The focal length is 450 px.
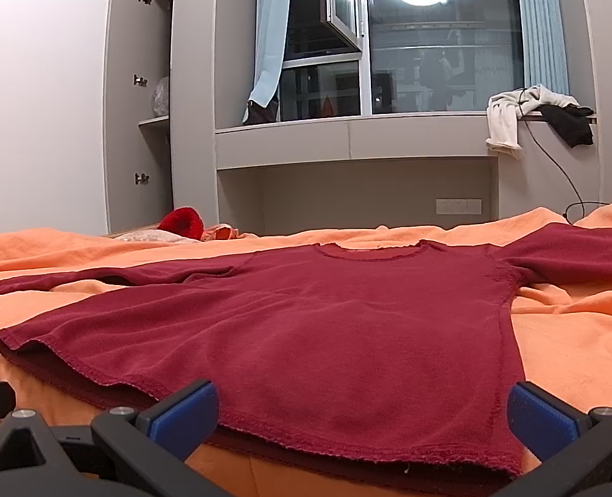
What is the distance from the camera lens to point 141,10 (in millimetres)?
2346

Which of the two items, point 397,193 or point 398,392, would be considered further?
point 397,193

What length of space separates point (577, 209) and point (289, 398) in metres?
1.88

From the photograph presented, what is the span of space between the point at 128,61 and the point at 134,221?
0.92 m

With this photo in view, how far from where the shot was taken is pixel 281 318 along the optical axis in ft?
1.03

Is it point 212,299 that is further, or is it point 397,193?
point 397,193

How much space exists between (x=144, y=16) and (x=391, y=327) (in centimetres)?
275.6

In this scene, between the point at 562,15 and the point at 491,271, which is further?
the point at 562,15

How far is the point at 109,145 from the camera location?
224.3cm

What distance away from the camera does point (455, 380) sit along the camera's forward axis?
217mm

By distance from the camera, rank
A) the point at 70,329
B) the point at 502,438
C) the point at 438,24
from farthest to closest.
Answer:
the point at 438,24
the point at 70,329
the point at 502,438

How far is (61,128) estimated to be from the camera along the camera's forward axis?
6.381ft

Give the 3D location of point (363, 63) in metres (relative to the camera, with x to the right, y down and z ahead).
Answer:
(0.317, -1.126, 2.567)

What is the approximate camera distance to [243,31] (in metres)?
2.44

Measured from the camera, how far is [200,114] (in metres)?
2.26

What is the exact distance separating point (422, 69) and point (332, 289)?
2.54 m

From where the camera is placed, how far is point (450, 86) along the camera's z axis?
258.5 cm

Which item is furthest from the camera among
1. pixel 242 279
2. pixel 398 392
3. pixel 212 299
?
pixel 242 279

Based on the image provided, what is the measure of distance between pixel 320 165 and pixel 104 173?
121.3 cm

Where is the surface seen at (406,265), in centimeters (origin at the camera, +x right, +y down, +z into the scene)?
(12.5, 2.1, 55.4)

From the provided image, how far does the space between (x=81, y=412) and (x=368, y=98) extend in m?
2.61

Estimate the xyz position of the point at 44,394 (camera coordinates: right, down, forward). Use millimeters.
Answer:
(-180, 93, 257)

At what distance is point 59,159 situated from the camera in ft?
6.41
